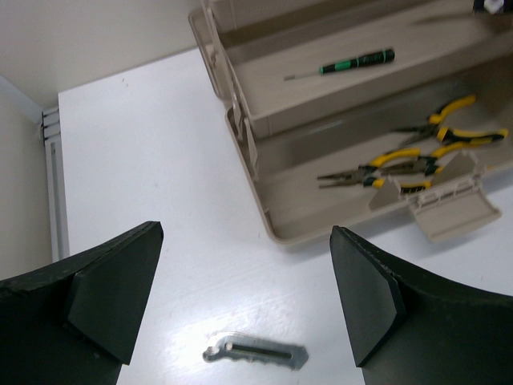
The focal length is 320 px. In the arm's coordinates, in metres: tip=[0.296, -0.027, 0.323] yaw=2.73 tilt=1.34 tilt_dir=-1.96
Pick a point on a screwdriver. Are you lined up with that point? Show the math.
Screwdriver: pixel (387, 55)
Spot straight below the gripper: (273, 309)
Offset right in the picture ~ 0.160 m
Offset up in the picture ~ 0.294 m
Picture right, in the arm's axes = (cos(yaw), sin(yaw)) = (cos(2.73), sin(2.73)) = (-0.916, 0.400)
Picture up, in the arm's axes = (-sin(yaw), cos(yaw)) = (-0.400, -0.916)
Move = offset right * picture right + offset up * picture up = 0.160 * (-0.916, 0.400) + 0.294 * (-0.400, -0.916) = (-0.264, -0.205) m
New position = tip + move = (0.296, -0.027) + (-0.264, -0.205) = (0.032, -0.232) m
Length of the move = sqrt((-0.264)**2 + (-0.205)**2) = 0.334 m
Lined up (within 0.02 m)? 0.334 >= 0.02, so no
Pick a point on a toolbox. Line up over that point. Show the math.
Toolbox: pixel (298, 138)
Spot straight below the gripper: (273, 309)
Offset right in the picture ~ 0.045 m
Offset up in the picture ~ 0.269 m
Picture right, in the arm's axes = (cos(yaw), sin(yaw)) = (cos(2.73), sin(2.73)) = (-0.916, 0.400)
Picture up, in the arm's axes = (-sin(yaw), cos(yaw)) = (-0.400, -0.916)
Move = offset right * picture right + offset up * picture up = 0.045 * (-0.916, 0.400) + 0.269 * (-0.400, -0.916) = (-0.149, -0.228) m
New position = tip + move = (0.296, -0.027) + (-0.149, -0.228) = (0.147, -0.255) m
Length of the move = sqrt((-0.149)**2 + (-0.228)**2) = 0.272 m
Lined up already (within 0.02 m)? 0.272 >= 0.02, so no
